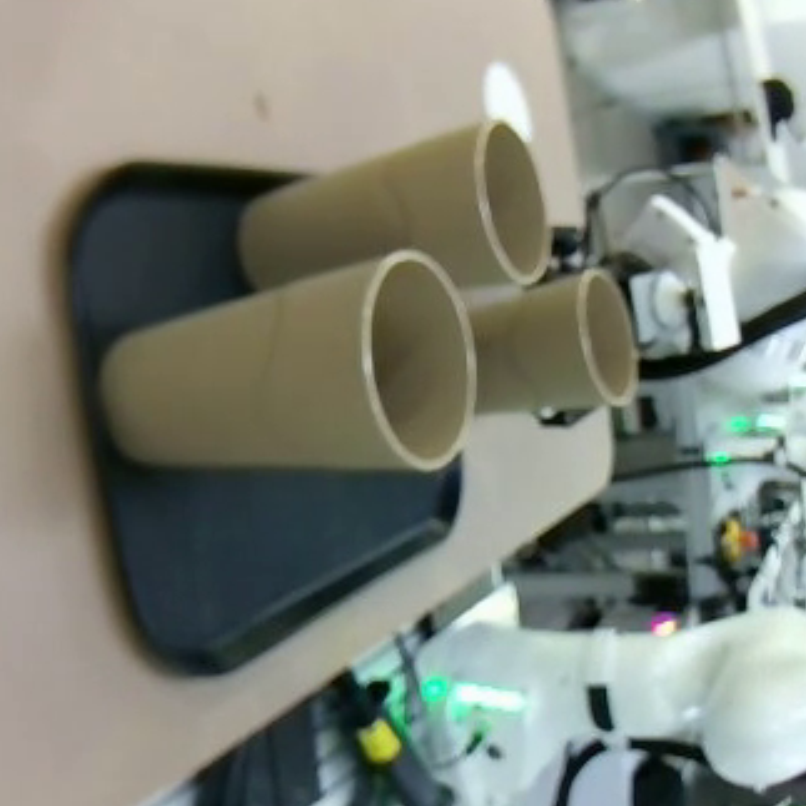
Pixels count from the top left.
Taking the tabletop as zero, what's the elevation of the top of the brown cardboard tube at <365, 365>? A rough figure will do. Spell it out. six inches
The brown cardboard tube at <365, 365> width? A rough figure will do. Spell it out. three inches
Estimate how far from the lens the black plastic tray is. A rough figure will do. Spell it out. nineteen inches
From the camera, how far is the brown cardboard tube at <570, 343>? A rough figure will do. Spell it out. twenty-one inches
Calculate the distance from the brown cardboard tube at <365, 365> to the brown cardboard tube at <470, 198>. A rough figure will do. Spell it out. five inches
